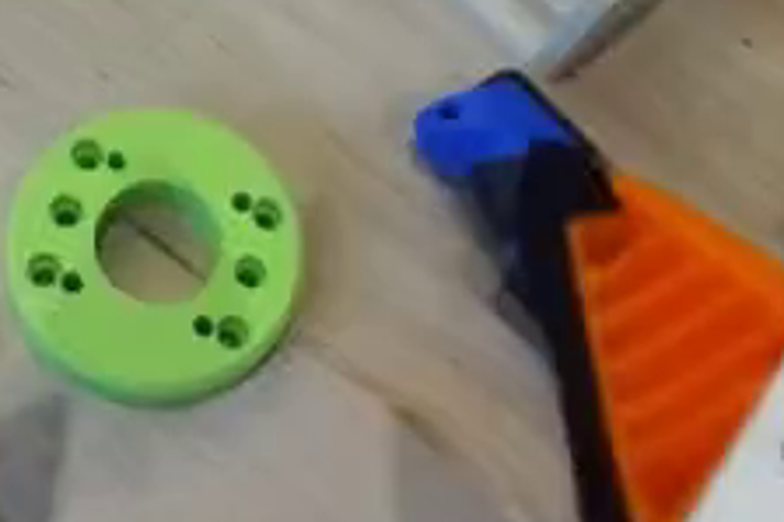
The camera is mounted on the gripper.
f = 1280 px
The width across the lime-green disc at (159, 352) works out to 85 mm.
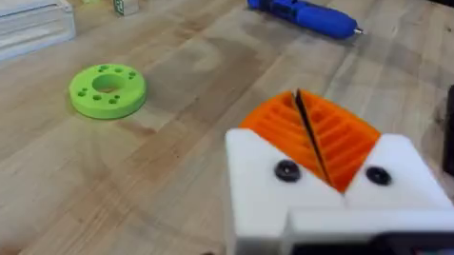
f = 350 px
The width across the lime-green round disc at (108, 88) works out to 86 mm.
